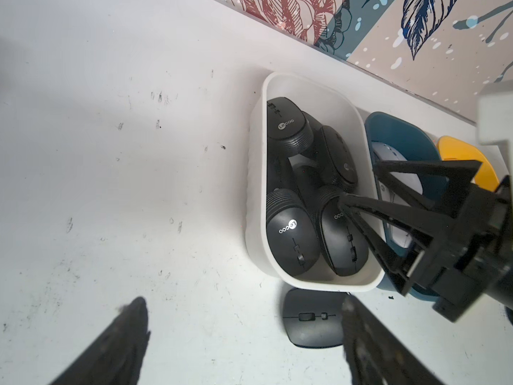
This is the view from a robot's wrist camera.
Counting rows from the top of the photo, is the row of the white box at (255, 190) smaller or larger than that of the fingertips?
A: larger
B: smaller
B
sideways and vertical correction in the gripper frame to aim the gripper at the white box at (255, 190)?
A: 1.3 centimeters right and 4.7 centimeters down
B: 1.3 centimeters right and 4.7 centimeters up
A
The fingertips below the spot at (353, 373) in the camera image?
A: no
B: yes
A
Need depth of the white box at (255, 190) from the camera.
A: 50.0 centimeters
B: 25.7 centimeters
B
